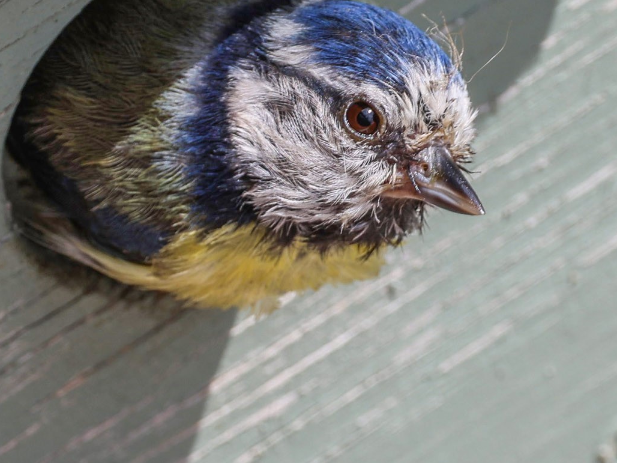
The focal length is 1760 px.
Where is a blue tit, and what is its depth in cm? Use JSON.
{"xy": [236, 130], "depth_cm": 16.8}
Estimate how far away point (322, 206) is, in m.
0.166
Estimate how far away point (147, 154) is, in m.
0.168
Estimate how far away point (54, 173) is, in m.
0.174
